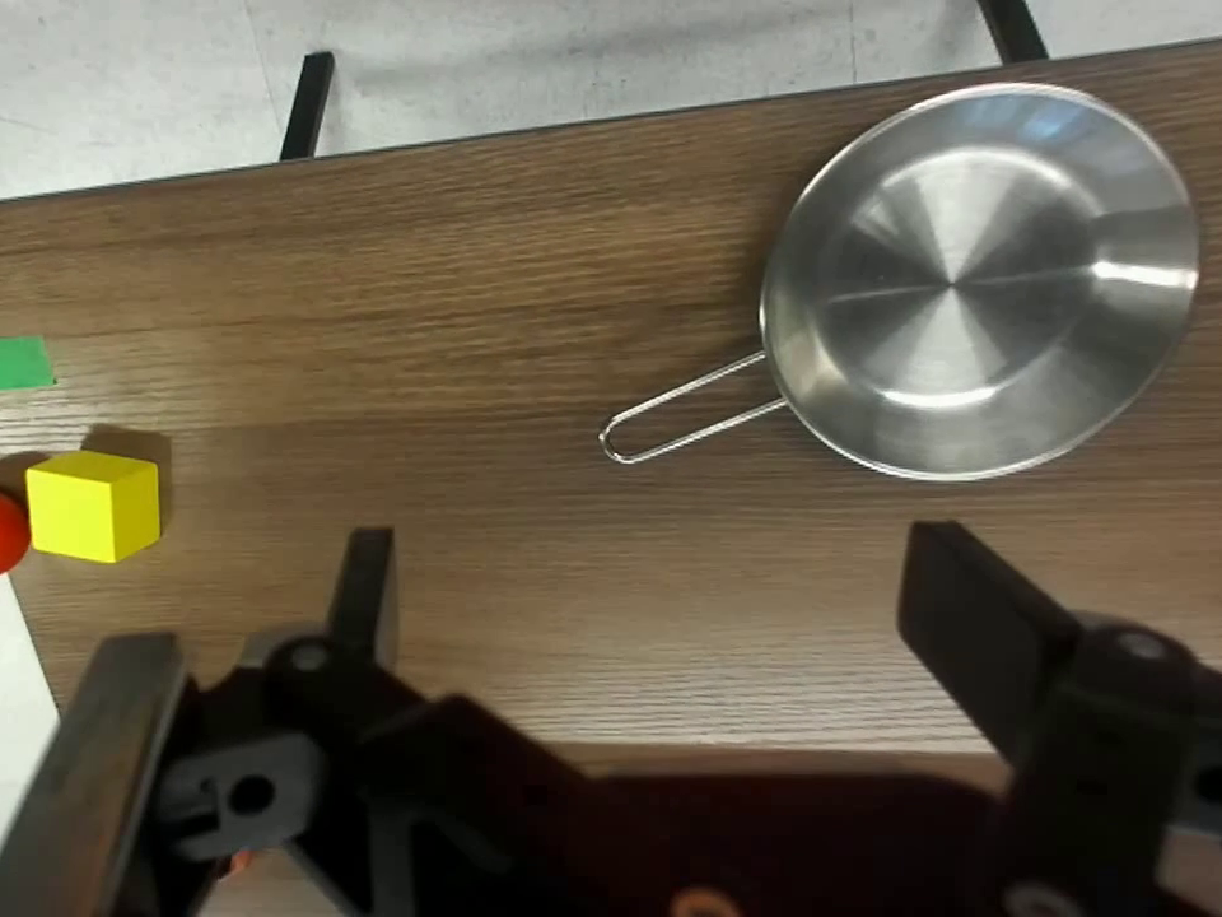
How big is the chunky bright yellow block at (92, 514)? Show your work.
Actual size: about 4.8 cm
Opposite edges: (92, 452), (92, 561)
Apparent size = 561 - 452 = 109 px
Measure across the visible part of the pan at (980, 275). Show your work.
Actual size: about 13.2 cm
Opposite edges: (787, 217), (1063, 452)
Apparent size = sqrt((1063 - 787)^2 + (452 - 217)^2) = 362 px
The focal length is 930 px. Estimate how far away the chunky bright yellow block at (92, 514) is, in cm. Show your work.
Distance = focal length * actual size / apparent size = 930 * 4.8 / 109 = 41.0 cm
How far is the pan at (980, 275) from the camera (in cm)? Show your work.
Distance = focal length * actual size / apparent size = 930 * 13.2 / 362 = 33.9 cm
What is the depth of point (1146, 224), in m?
0.313
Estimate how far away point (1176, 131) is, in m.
0.309
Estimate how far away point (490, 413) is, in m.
0.387
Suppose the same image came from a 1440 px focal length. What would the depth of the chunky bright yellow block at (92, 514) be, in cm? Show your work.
Distance = focal length * actual size / apparent size = 1440 * 4.8 / 109 = 63.4 cm
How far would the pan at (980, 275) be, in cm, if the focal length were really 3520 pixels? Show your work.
Distance = focal length * actual size / apparent size = 3520 * 13.2 / 362 = 128.4 cm
